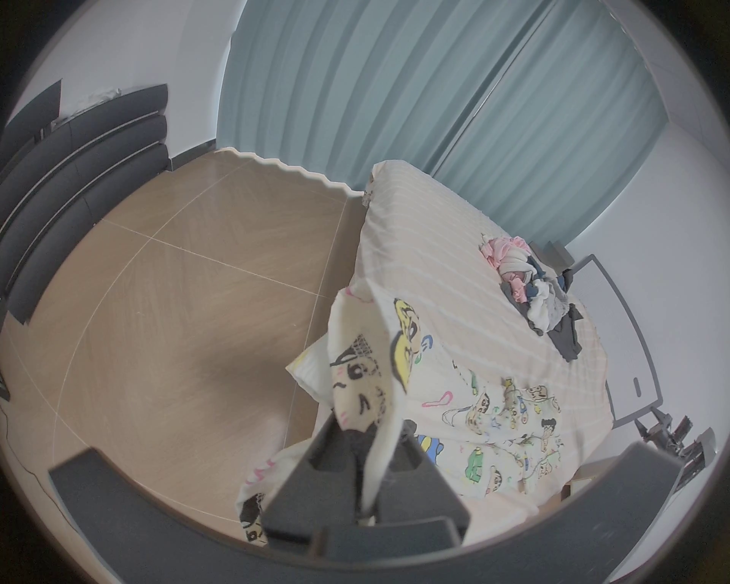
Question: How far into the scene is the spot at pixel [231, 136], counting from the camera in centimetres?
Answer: 107.2 centimeters.

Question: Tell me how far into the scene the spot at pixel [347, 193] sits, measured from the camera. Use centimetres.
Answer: 140.6 centimeters.

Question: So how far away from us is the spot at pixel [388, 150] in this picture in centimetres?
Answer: 118.2 centimeters.

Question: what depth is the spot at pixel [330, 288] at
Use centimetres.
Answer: 83.4 centimeters.

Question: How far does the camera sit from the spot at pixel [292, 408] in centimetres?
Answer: 52.3 centimeters.

